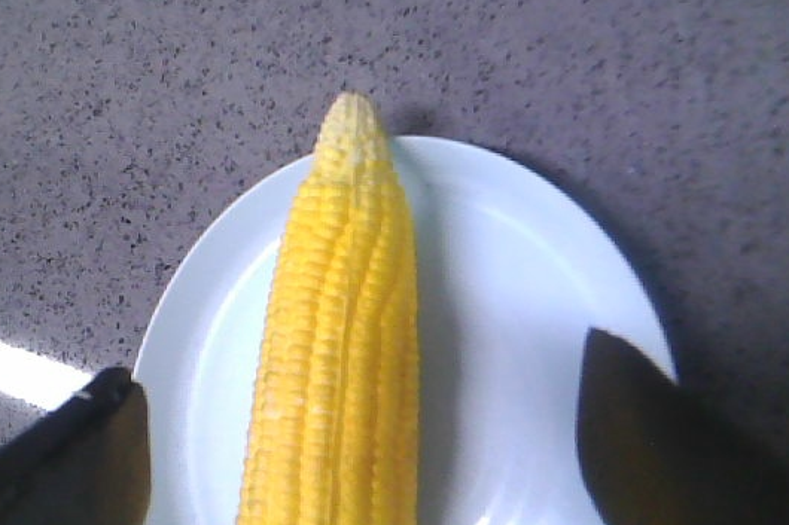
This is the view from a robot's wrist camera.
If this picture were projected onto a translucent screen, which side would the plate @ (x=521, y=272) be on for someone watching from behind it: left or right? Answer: left
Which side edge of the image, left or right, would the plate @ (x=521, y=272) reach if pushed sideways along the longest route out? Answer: left
